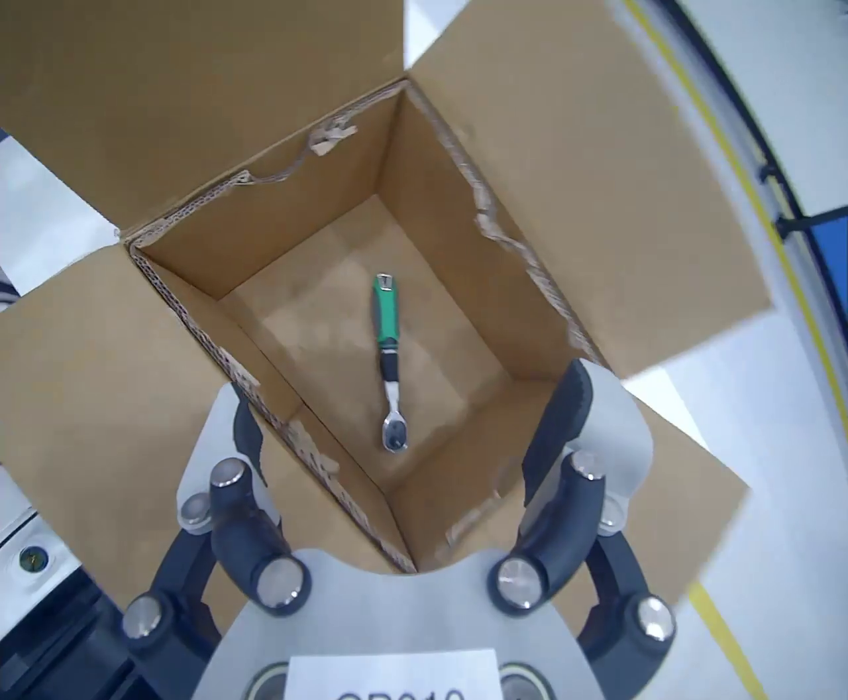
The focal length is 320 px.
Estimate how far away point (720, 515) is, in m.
0.213
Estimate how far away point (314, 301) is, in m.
0.357
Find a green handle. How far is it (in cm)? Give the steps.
Position in the image: (387, 329)
Edge pixels: (382, 273), (388, 348)
Apparent size = sqrt((388 - 382)**2 + (348 - 273)**2) = 75 px
True size ~ 8.6 cm
Distance = focal length * true size / apparent size = 320 * 8.6 / 75 = 36.7 cm
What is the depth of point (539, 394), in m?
0.336
